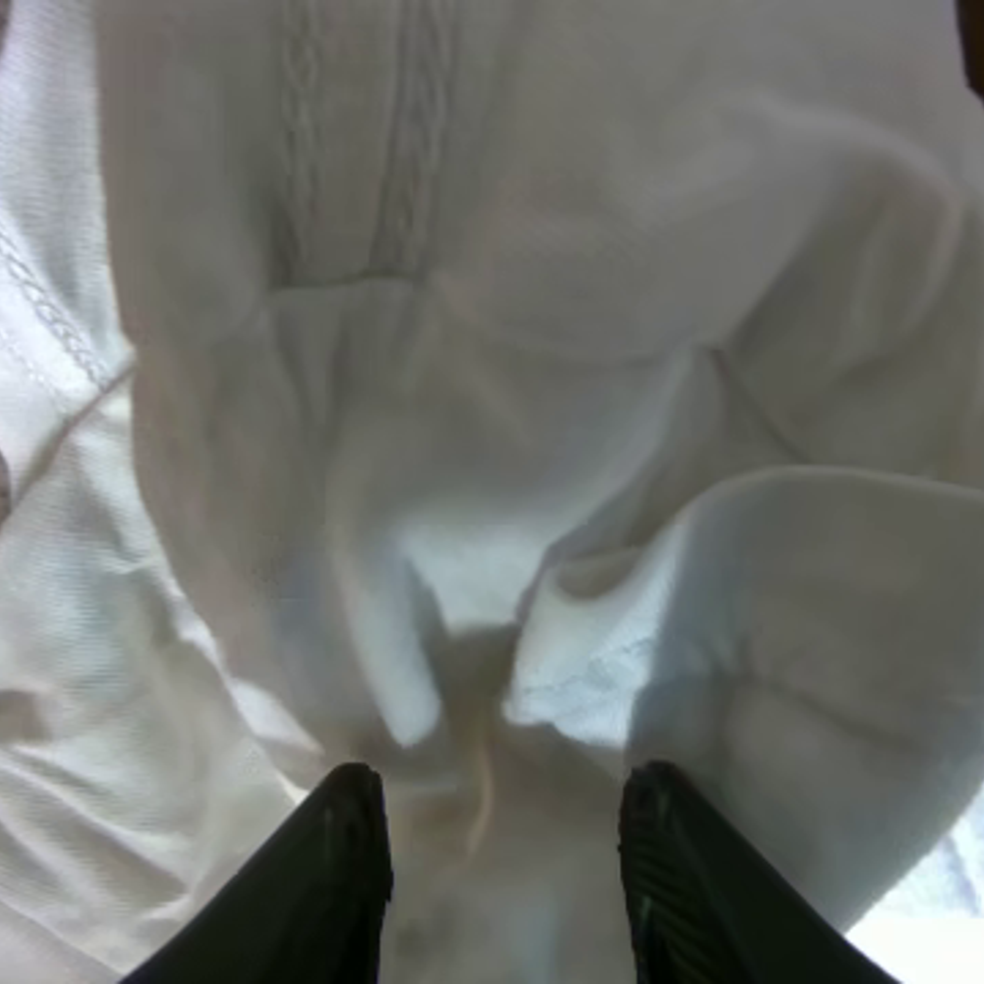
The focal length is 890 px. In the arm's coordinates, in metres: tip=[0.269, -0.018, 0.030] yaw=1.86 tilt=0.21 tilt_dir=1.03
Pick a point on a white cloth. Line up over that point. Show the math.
White cloth: pixel (709, 531)
Going straight down, the gripper lands at: (494, 770)
Gap right in the image ≈ 0.021 m
Gap up in the image ≈ 0.031 m
Image right, in the arm's axes = (cos(yaw), sin(yaw)) = (cos(1.86), sin(1.86)) = (-0.285, 0.958)
Image up, in the arm's axes = (-sin(yaw), cos(yaw)) = (-0.958, -0.285)
Move = gap right * image right + gap up * image up = 0.021 * (-0.285, 0.958) + 0.031 * (-0.958, -0.285) = (-0.036, 0.011) m
New position = tip + move = (0.269, -0.018) + (-0.036, 0.011) = (0.233, -0.007) m
Length of the move = sqrt((-0.036)^2 + 0.011^2) = 0.038 m
Lined up to begin with (within 0.02 m)? 0.038 >= 0.02, so no
